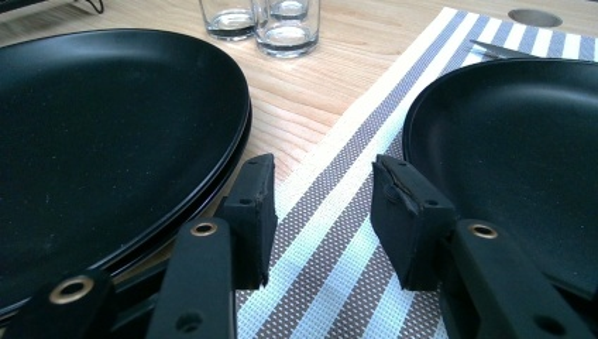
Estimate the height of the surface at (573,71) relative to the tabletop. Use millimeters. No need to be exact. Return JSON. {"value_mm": 26}
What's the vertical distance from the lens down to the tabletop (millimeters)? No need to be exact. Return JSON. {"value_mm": 130}
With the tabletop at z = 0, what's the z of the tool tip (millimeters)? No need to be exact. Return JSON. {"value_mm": 43}
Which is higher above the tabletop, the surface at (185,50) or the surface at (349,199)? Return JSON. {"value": "surface at (185,50)"}
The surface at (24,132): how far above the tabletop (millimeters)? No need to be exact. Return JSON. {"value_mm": 18}
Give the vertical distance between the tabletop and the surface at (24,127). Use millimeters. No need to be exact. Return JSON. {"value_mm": 18}
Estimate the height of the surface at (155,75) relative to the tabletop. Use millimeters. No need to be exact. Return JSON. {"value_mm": 21}
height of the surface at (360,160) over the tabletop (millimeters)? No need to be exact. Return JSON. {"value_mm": 0}
